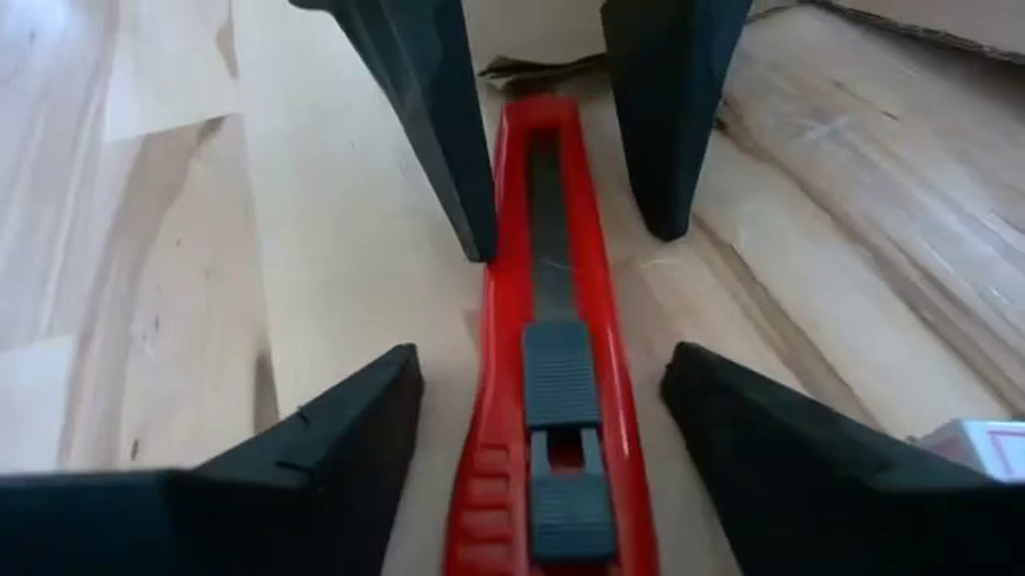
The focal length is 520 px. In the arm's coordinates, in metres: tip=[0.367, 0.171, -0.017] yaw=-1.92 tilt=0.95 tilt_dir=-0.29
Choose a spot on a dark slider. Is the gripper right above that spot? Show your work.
Dark slider: pixel (559, 399)
Going straight down, the gripper lands at: (563, 376)
Offset right in the picture ≈ -0.001 m
Offset up in the picture ≈ -0.011 m
Picture right, in the arm's axes = (cos(yaw), sin(yaw)) = (cos(-1.92), sin(-1.92)) = (-0.342, -0.940)
Picture up, in the arm's axes = (-sin(yaw), cos(yaw)) = (0.940, -0.342)
Move = offset right × picture right + offset up × picture up = -0.001 × (-0.342, -0.940) + (-0.011) × (0.940, -0.342) = (-0.010, 0.005) m
Target = tip + move = (0.367, 0.171) + (-0.010, 0.005) = (0.357, 0.176) m
Length of the move = √((-0.010)² + 0.005²) = 0.011 m
Lined up (within 0.02 m)? 0.011 < 0.02, so yes
